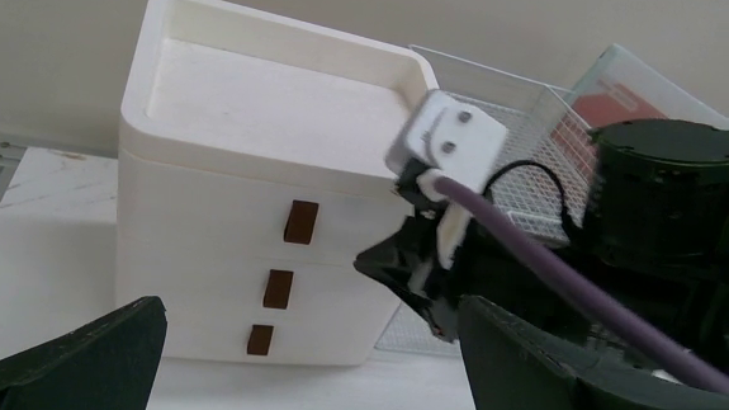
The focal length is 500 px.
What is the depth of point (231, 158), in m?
0.335
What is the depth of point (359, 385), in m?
0.536
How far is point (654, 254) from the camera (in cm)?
21.0
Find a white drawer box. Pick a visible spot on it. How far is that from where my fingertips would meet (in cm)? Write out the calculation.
Where the fingertips would meet: at (307, 306), depth ~ 14.9 cm
White drawer box: at (263, 118), depth ~ 39.3 cm
Forward = object depth - fingertip depth = 39.3 - 14.9 = 24.4 cm
Right of the fingertips ~ -4.5 cm
Down from the fingertips ~ -12.2 cm
Straight-line distance = sqrt(forward**2 + right**2 + down**2) = sqrt(24.4**2 + (-4.5)**2 + (-12.2)**2) = 27.6 cm
